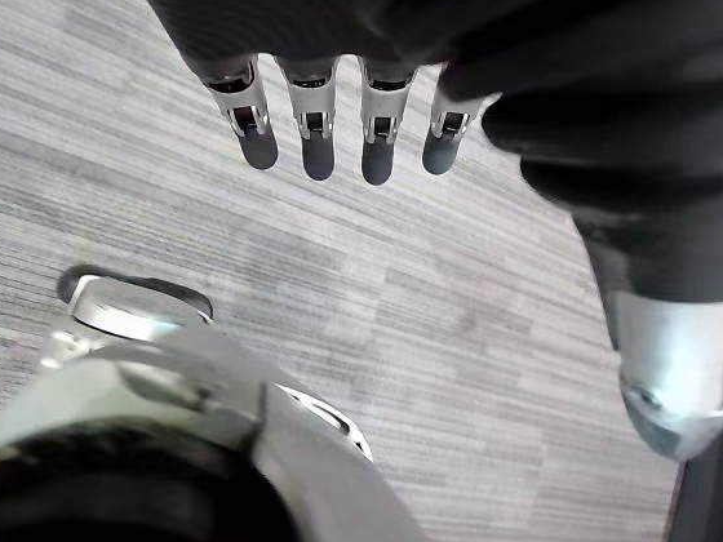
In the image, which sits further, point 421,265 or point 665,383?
point 421,265

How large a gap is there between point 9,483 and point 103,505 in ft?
0.070

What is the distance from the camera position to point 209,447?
4.13 inches

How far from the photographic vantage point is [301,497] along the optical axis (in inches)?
4.00

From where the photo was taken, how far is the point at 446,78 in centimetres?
7.6

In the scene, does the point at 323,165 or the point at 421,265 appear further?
the point at 421,265

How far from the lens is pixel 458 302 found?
2.307ft

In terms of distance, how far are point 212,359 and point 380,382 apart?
0.509 m

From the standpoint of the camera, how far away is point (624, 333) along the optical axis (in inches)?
3.87

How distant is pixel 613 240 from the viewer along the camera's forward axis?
0.078 m

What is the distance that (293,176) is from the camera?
1.897 ft

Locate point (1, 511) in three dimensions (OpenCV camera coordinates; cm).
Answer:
(-7.4, 4.9, 8.0)

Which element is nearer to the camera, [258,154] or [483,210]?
[258,154]

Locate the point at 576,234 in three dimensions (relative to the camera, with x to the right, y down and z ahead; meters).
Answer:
(0.446, -0.077, 0.811)

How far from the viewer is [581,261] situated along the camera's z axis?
0.816 meters

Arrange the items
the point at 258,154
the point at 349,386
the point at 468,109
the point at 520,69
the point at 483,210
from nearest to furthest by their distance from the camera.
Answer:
the point at 520,69, the point at 468,109, the point at 258,154, the point at 349,386, the point at 483,210

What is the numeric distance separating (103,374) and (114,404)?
0.057 feet

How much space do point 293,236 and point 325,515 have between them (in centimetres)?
50.3

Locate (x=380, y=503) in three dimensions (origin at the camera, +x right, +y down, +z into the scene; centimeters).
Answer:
(0.6, 7.5, 12.8)

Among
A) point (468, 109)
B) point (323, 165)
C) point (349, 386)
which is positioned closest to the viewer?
point (468, 109)

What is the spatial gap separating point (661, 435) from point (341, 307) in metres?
0.513

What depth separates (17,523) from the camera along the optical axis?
81 mm

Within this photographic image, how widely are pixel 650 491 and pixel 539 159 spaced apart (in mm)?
1148
